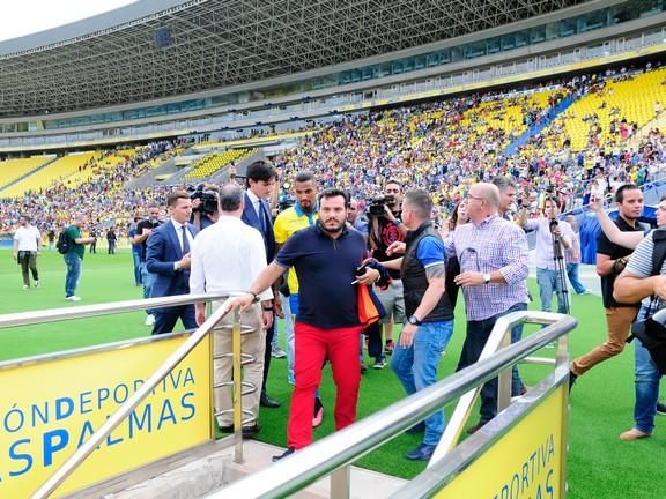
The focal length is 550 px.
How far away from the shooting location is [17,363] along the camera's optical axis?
262 cm

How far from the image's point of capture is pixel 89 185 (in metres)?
51.6

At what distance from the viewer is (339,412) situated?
3.62 meters

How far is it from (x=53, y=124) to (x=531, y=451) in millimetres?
71851

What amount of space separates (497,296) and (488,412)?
819 mm

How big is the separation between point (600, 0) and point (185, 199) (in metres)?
33.2

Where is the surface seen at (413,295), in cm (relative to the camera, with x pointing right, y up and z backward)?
(55, -31, -375)

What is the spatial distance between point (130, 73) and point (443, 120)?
31465mm

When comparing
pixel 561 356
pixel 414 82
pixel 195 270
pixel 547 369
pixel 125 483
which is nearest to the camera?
pixel 561 356

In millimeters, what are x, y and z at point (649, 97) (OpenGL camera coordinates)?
(15213, 7319, -26737)

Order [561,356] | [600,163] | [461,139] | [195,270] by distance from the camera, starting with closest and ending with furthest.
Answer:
[561,356]
[195,270]
[600,163]
[461,139]

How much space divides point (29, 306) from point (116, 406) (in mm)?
8820

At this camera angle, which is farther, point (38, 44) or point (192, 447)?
point (38, 44)

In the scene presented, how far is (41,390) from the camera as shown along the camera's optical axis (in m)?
2.72

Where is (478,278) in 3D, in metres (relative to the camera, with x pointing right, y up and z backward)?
(0.96, -0.20, -3.66)

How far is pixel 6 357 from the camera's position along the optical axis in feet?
20.8

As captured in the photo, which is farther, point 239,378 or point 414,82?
point 414,82

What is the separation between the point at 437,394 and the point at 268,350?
11.9ft

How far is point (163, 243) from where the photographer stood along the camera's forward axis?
512 cm

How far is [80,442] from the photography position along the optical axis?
2904 millimetres

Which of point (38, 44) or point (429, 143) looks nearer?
point (429, 143)

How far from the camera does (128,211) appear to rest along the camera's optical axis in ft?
131

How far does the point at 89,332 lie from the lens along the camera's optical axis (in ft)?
25.6
